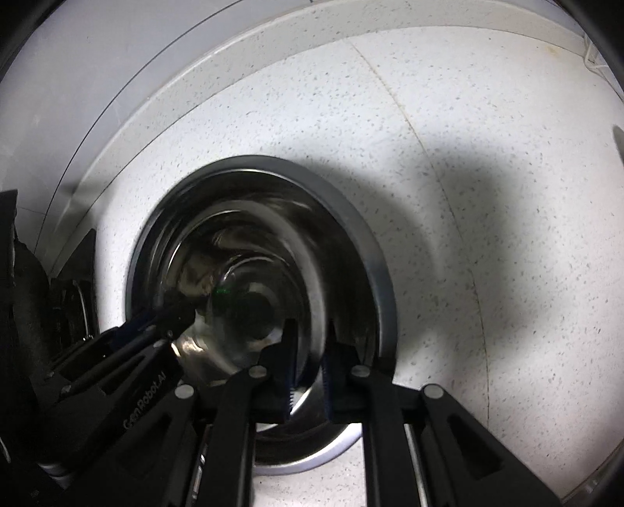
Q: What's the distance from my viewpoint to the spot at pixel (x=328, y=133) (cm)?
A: Looks like 15.5 cm.
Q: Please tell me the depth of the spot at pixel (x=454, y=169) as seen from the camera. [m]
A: Looks like 0.127 m.
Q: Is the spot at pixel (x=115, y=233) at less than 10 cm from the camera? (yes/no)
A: no
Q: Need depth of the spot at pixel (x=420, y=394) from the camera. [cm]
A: I'd say 6.7 cm.
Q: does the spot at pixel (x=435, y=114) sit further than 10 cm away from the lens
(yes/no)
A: yes
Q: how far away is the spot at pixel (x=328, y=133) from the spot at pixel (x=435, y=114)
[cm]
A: It's about 8.7 cm.
